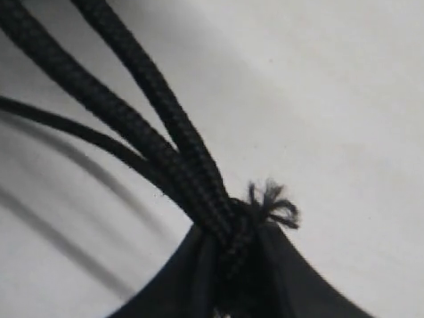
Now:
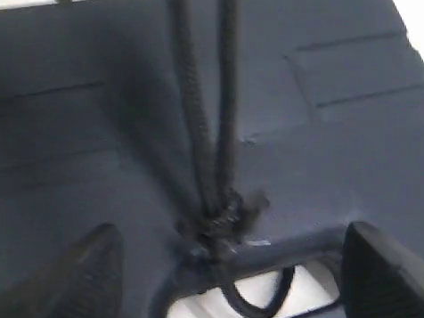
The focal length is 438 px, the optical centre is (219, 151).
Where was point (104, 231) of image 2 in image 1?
on the gripper
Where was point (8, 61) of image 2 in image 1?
out of view
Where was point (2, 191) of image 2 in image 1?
out of view
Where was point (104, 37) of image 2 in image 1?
out of view
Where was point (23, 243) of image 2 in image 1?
out of view
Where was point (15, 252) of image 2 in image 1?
out of view
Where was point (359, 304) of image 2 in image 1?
on the gripper
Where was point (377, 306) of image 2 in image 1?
on the gripper
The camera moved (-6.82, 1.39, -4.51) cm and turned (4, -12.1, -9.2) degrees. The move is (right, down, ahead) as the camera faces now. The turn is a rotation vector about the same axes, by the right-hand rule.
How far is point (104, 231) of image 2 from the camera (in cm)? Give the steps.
In image 1: it moves with the camera, so can't triangulate
Estimated depth ~ 11.0 cm
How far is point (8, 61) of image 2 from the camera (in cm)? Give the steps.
In image 1: out of view, so can't triangulate
Estimated depth ~ 23.0 cm
